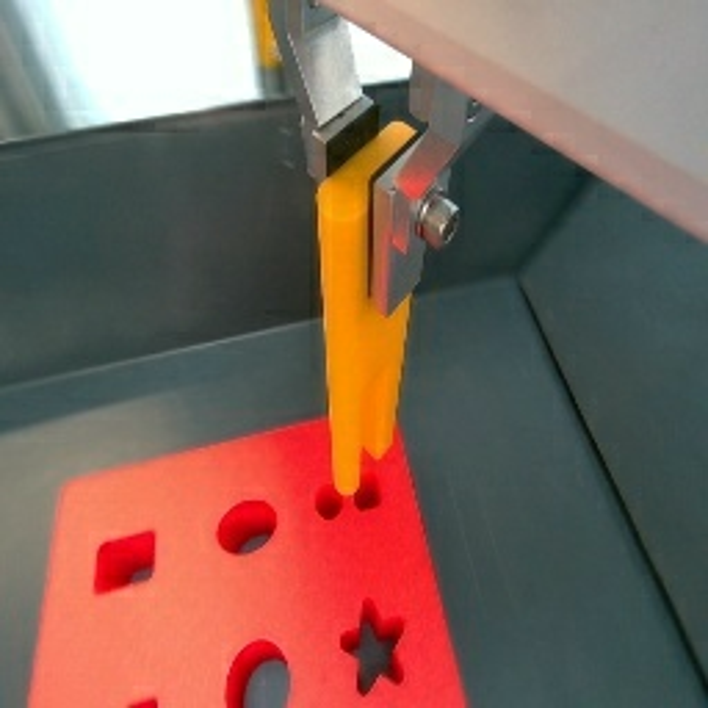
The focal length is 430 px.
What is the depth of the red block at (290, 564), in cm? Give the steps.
Physical size ≈ 23.1 cm
Endpoints: (51, 564), (430, 564)
Size in pixels = 430 − 51 = 379 px
Depth = focal length × physical size ÷ size in pixels = 430 × 23.1 ÷ 379 = 26.2 cm
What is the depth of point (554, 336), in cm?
38.6
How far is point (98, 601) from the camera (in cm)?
25.2
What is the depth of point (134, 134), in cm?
30.1
